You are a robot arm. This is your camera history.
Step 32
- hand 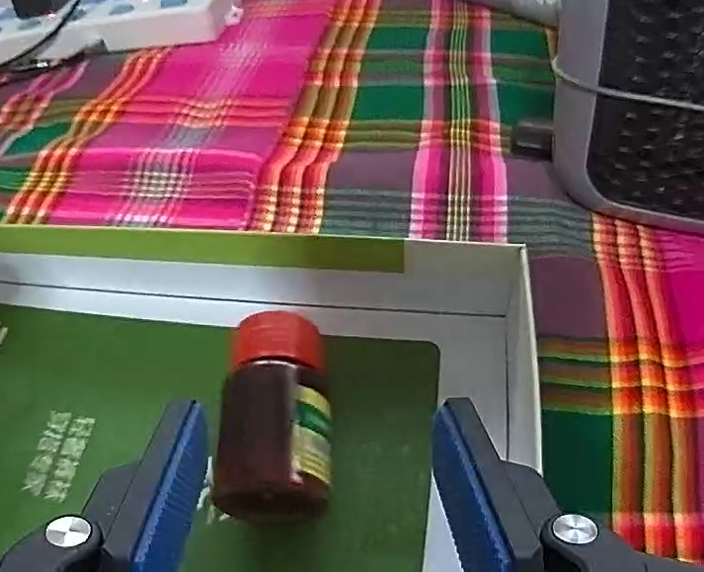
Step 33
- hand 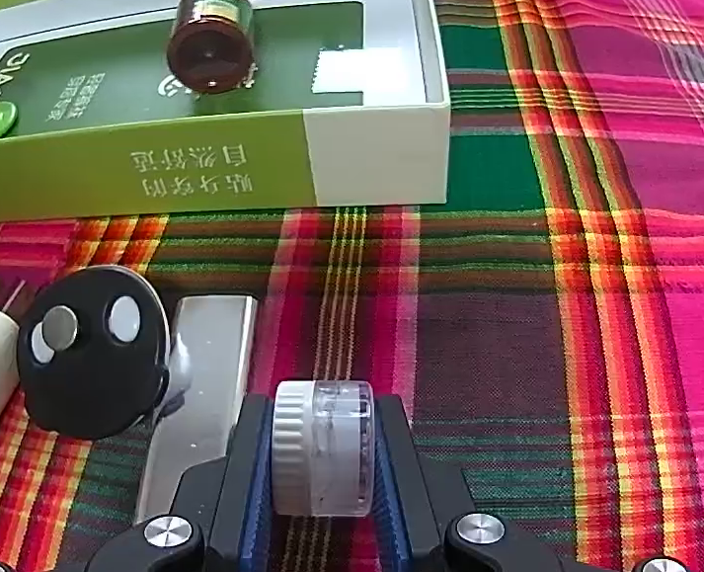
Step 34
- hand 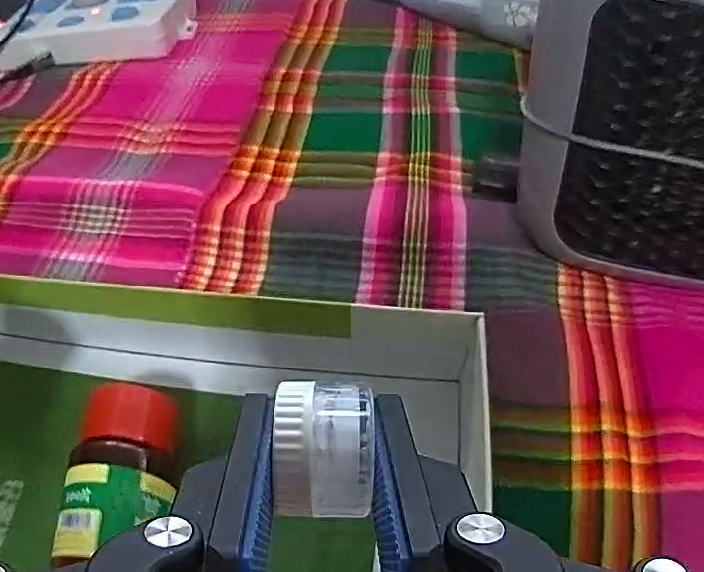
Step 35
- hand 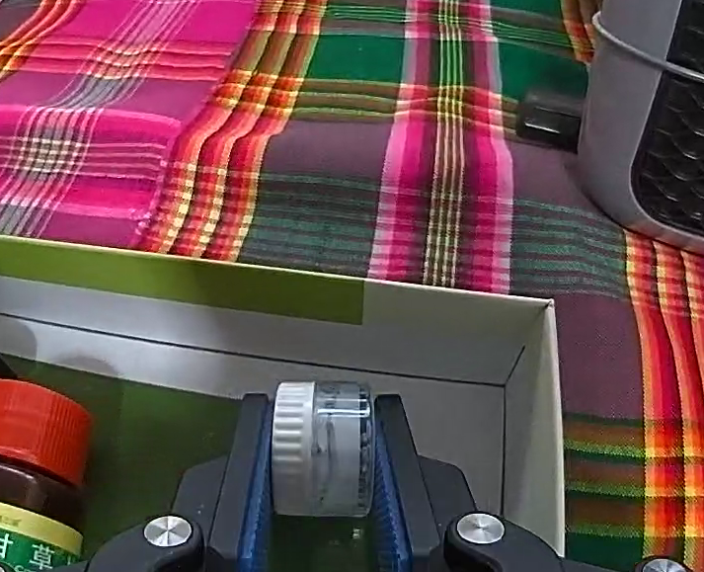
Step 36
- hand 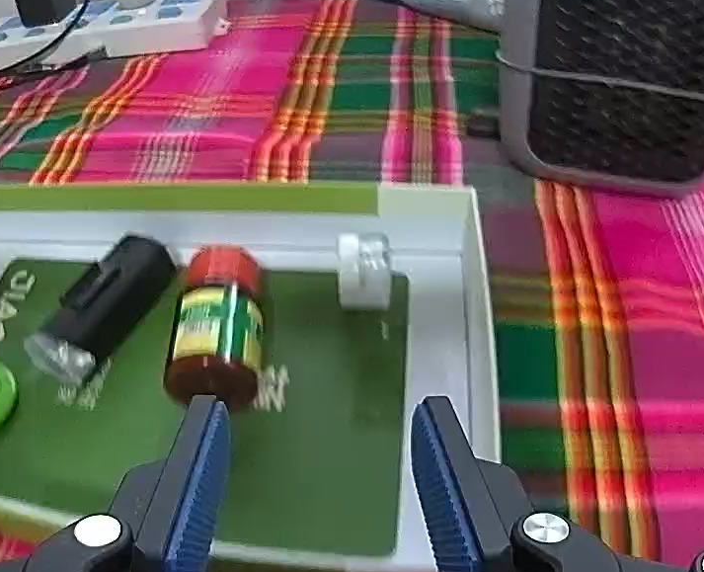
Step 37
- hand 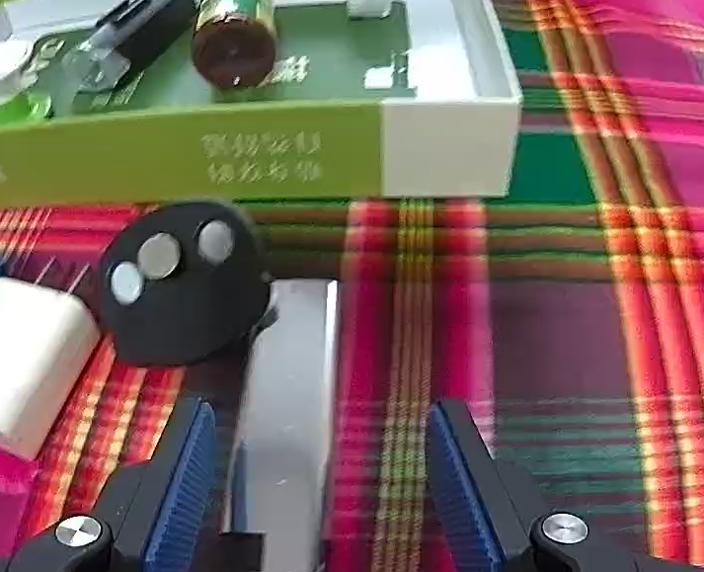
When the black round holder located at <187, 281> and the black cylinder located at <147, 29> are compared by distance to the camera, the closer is the black round holder.
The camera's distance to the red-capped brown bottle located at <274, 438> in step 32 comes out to 5.9 inches.
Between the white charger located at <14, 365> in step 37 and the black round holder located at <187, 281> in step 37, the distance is 1.9 inches.
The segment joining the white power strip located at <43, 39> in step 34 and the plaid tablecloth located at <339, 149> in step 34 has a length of 8.9 inches.
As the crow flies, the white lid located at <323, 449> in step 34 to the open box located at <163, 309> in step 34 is 3.7 inches.
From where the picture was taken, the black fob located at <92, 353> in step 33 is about 5.1 inches away.
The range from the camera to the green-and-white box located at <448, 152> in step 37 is 6.5 inches.
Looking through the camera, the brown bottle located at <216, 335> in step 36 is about 7.4 inches away.
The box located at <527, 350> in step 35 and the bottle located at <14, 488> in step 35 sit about 4.1 inches from each other.
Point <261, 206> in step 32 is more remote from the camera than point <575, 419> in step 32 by 2.9 inches.
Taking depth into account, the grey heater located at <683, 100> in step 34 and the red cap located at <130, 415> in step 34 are 7.3 inches apart.
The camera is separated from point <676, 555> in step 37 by 4.4 inches.
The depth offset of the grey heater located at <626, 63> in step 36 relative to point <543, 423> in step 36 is 1.2 inches.
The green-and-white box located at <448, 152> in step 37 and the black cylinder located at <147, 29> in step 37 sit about 5.8 inches from each other.
